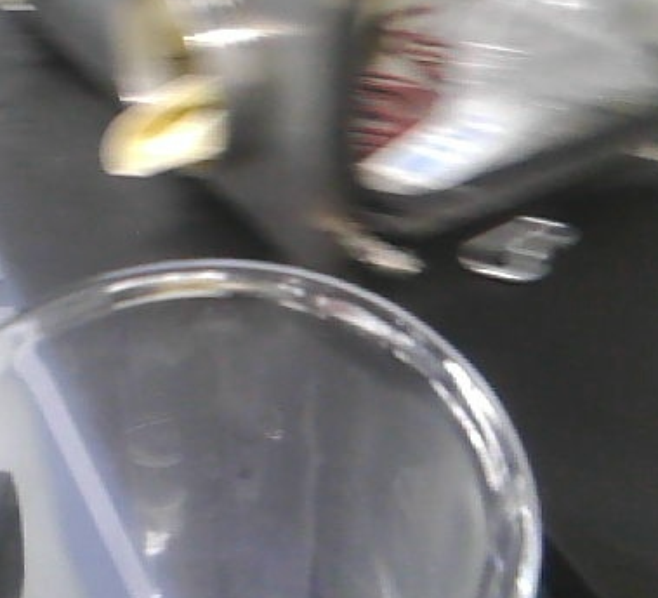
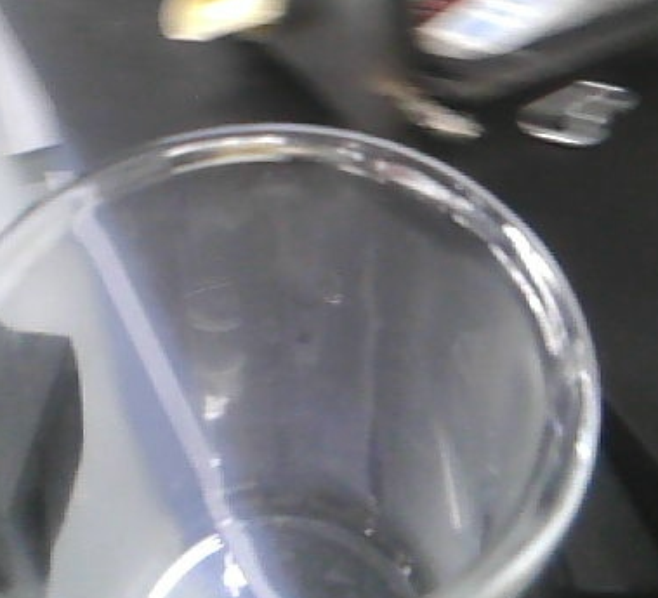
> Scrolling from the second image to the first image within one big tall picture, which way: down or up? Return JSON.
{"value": "up"}
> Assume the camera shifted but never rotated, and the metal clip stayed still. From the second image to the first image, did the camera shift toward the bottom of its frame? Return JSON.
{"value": "no"}
